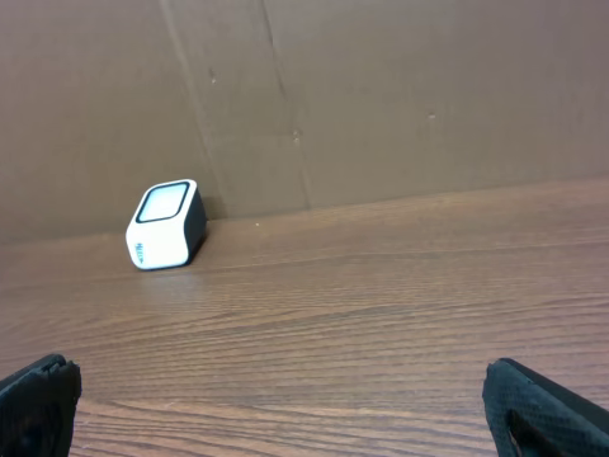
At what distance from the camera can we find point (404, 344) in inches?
13.95

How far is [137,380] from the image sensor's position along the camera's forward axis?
383mm

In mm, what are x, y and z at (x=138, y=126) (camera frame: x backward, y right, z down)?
(-664, -272, -168)

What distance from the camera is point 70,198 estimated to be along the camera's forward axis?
2.534 ft

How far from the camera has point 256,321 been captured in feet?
1.40

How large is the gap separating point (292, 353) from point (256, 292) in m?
0.12

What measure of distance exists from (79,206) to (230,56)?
435 millimetres

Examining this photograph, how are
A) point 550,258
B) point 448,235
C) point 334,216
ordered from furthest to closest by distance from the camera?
point 334,216, point 448,235, point 550,258

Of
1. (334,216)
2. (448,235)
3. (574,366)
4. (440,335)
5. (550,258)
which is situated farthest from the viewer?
(334,216)

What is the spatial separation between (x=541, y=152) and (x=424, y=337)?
0.35m

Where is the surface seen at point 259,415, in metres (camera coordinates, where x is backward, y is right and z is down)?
(-0.319, -0.035, 0.146)

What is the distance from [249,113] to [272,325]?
33.9 centimetres

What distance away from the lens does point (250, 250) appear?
57.3 cm

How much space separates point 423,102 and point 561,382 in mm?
383

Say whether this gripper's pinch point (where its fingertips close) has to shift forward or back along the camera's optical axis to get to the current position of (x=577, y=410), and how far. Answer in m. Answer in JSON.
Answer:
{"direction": "back", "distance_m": 0.025}

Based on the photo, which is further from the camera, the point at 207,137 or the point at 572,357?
the point at 207,137

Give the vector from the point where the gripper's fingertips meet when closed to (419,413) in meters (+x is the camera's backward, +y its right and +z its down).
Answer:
(-0.198, 0.085, 0.096)

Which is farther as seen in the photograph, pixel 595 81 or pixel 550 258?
pixel 595 81

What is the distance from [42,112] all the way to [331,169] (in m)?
0.51

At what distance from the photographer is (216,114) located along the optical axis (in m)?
0.62

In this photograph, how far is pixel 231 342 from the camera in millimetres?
405

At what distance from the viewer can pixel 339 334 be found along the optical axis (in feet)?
1.26

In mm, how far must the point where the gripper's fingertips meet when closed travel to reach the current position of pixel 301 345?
295

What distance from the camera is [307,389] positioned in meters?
0.33

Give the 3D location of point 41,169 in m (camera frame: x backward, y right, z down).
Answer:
(-0.756, -0.499, -0.112)

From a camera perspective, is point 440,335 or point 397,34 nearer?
point 440,335

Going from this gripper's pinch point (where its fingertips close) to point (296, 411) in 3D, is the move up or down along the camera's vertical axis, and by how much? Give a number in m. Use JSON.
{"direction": "down", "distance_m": 0.106}
